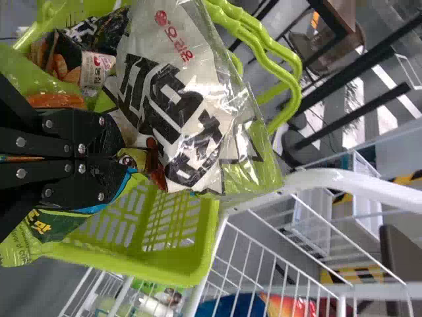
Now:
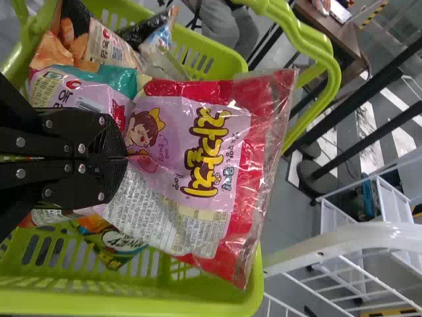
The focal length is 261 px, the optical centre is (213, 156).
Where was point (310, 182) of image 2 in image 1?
[292, 151]
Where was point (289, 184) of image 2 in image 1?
[273, 152]
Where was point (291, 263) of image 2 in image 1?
[255, 201]
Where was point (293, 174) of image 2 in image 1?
[277, 143]
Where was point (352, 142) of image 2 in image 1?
[337, 117]
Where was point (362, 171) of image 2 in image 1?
[343, 146]
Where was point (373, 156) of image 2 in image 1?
[356, 132]
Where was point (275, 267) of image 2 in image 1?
[243, 205]
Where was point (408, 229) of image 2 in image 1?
[346, 174]
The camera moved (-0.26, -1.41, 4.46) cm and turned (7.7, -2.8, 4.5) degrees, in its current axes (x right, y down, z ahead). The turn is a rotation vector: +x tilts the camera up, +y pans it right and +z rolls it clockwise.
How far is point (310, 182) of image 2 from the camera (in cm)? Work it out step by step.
Match in image 1: (292, 151)
Lens distortion: small
Corrected for the turn = (292, 151) rotated by (-7.7, 2.8, -4.5) degrees = (307, 180)
Disparity in x = 307 − 310 = -3 px, too small to triangulate
Depth by eye ≈ 198.3 cm
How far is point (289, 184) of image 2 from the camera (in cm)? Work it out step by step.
Match in image 1: (273, 152)
Lens distortion: small
Corrected for the turn = (273, 152) rotated by (-7.7, 2.8, -4.5) degrees = (288, 182)
Disparity in y = 182 − 184 = -2 px, too small to triangulate
Depth by eye ≈ 194.1 cm
